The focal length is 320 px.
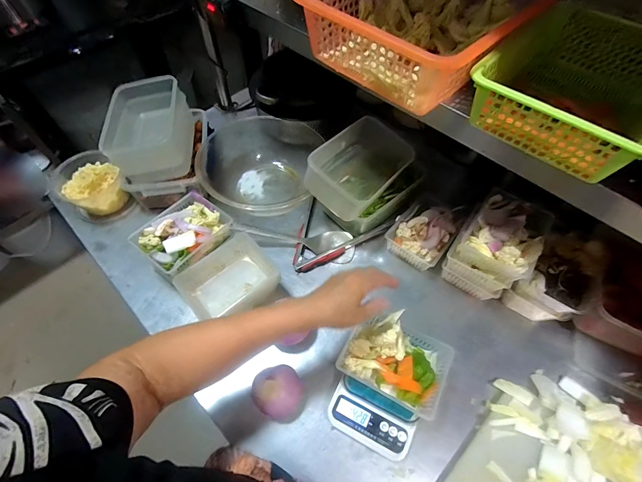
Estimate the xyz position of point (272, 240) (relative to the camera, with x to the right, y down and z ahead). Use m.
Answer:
(-0.101, -0.001, 0.666)

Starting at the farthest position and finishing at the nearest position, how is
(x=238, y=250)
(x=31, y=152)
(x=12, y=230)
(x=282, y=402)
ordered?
(x=12, y=230) > (x=31, y=152) > (x=238, y=250) > (x=282, y=402)

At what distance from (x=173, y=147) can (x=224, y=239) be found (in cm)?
23.8

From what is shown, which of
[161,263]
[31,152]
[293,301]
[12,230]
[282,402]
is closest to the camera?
[293,301]

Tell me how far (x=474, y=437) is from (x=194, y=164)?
0.738 meters

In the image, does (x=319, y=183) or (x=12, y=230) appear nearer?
(x=319, y=183)

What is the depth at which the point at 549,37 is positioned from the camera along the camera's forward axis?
1.725ft

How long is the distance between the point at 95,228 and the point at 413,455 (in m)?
0.785

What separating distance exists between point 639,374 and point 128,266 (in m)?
1.019

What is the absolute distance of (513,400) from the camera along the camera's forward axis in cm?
53.6

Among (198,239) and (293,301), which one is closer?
(293,301)

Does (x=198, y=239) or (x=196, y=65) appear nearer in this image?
(x=198, y=239)

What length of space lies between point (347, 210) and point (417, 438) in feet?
1.337

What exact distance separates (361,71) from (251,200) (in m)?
0.408

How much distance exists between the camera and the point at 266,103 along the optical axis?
791mm

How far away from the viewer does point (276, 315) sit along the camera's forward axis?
39.2 centimetres

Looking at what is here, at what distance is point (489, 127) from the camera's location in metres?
0.404

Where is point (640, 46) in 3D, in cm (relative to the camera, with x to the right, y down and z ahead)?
(47.5, -28.8, 47.5)

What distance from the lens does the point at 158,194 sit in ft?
2.302

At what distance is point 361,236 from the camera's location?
70.3 centimetres

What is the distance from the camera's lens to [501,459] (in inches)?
19.34

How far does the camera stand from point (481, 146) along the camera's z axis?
715mm

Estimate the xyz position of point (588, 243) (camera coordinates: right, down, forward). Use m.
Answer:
(0.526, 0.005, 0.628)
